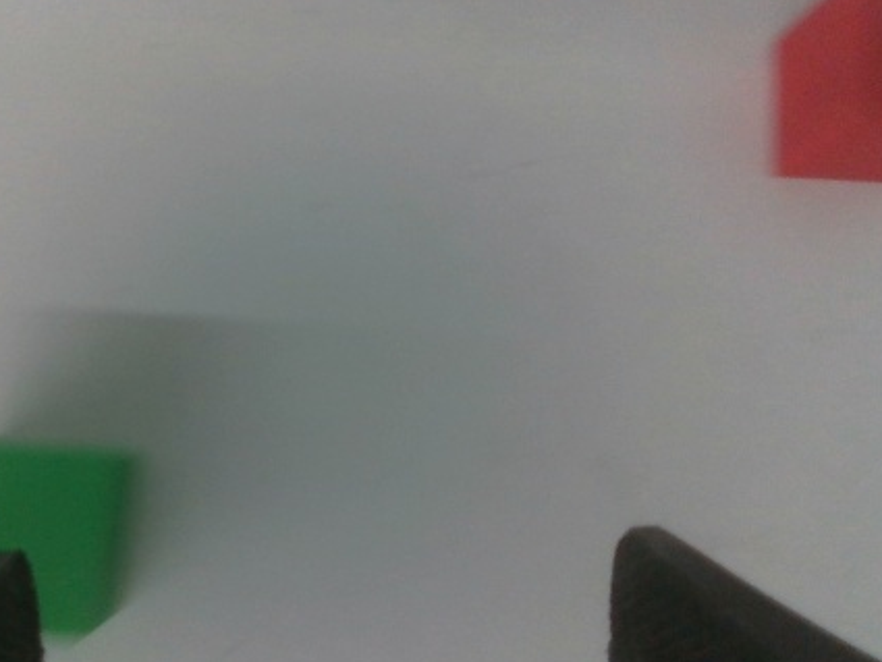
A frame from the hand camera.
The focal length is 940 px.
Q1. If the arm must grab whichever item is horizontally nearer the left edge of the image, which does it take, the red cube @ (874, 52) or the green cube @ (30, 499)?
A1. The green cube

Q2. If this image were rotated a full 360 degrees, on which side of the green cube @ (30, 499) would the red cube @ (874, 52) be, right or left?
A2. Right

